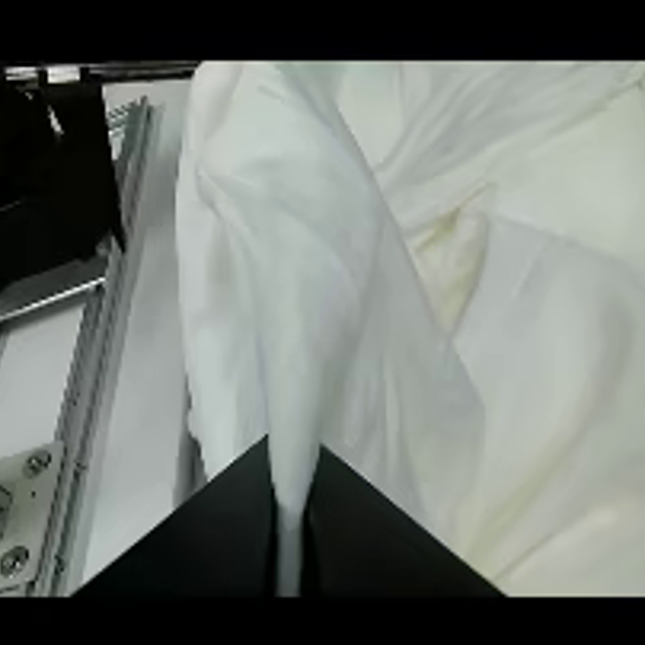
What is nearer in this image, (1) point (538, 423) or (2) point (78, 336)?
(1) point (538, 423)

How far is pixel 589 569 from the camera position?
12.89 inches

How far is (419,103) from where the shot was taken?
55.5 centimetres

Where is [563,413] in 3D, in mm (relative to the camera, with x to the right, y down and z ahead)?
(107, 41, 329)

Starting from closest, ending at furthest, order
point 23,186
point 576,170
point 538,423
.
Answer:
point 538,423 < point 576,170 < point 23,186

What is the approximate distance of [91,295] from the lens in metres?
0.646

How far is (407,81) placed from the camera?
58.5cm

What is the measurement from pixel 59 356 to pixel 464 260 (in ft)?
1.237

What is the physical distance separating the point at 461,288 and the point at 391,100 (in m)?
0.244

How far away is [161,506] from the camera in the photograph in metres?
0.472

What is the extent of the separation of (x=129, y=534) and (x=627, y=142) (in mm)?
395

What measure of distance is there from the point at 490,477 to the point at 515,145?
22.6 centimetres

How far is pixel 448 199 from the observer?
1.529 feet

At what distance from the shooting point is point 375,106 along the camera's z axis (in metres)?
0.590

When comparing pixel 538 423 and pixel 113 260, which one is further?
pixel 113 260

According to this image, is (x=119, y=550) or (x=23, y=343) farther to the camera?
(x=23, y=343)

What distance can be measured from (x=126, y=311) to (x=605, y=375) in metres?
0.422

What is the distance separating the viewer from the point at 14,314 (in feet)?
2.156

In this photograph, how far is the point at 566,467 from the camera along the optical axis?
0.329m

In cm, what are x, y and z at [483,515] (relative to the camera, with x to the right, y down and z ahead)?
(7.3, 8.8, 33.4)

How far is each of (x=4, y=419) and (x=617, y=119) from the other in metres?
0.503

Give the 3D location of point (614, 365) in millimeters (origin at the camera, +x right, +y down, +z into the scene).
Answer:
(127, 19, 327)

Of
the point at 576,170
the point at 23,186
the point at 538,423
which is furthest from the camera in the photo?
the point at 23,186
